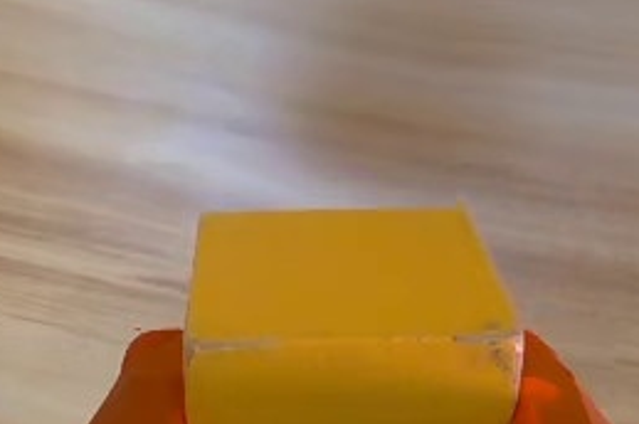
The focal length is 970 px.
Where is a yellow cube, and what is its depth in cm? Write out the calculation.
Location: (351, 338)
Edge pixels: (188, 404), (514, 404)
Apparent size = 514 − 188 = 326 px
Real size ≈ 3.9 cm
Distance = focal length × real size / apparent size = 970 × 3.9 / 326 = 11.6 cm
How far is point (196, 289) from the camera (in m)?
0.122
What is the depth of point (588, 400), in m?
0.121
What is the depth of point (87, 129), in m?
0.224
